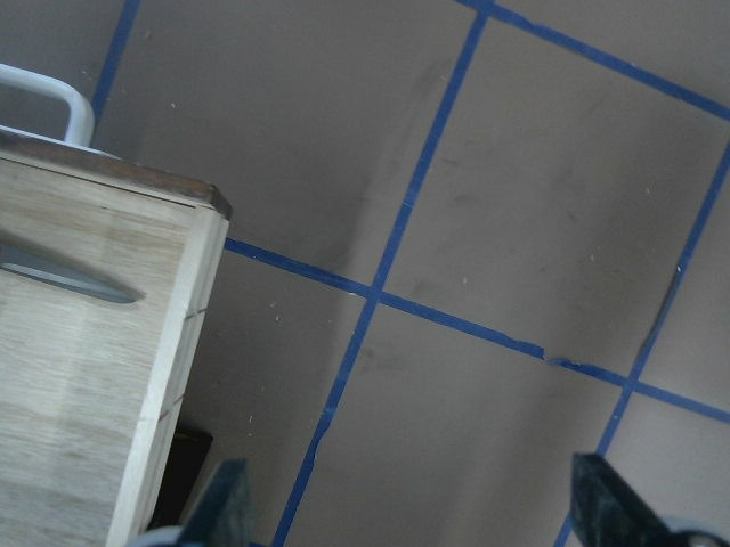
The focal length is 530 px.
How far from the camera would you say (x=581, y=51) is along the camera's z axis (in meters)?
0.415

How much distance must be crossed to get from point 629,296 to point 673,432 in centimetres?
13.4

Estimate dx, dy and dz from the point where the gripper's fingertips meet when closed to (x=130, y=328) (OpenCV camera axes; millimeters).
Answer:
(-147, -27, 142)

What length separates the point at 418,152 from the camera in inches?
16.34

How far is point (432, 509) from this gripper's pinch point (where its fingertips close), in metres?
0.336

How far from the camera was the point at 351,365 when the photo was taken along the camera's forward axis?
435 millimetres

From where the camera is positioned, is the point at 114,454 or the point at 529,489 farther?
the point at 529,489

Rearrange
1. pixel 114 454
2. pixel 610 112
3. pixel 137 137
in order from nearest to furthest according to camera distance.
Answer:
1. pixel 114 454
2. pixel 137 137
3. pixel 610 112

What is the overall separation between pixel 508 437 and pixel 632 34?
34.4 centimetres

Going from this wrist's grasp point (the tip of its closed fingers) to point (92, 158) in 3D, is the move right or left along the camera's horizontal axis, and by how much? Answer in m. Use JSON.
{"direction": "left", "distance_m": 0.137}

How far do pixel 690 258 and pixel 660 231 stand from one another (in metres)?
0.036

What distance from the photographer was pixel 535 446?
460mm

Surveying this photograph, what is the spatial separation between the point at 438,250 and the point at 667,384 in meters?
0.239

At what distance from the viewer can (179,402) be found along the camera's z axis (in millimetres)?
311

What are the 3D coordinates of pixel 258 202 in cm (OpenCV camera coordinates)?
(-8.4, -5.7, 41.0)

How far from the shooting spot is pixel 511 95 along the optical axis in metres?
0.415

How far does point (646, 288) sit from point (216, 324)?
35.8 cm

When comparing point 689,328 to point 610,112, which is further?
point 689,328

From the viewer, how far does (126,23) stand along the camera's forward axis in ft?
1.259

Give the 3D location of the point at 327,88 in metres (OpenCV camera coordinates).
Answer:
(-0.029, -0.142, 0.402)

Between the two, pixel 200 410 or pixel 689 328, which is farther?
pixel 689 328

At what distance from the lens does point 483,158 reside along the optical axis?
1.379 ft

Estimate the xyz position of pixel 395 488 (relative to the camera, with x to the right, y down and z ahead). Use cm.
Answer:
(2.5, 18.3, 45.4)

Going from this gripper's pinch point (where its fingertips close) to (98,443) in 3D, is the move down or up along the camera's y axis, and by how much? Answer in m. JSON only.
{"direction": "down", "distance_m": 0.038}

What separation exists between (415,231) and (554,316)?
139 mm

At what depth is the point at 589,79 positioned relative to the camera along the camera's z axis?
419 millimetres

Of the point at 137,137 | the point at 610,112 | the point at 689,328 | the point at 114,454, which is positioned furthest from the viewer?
the point at 689,328
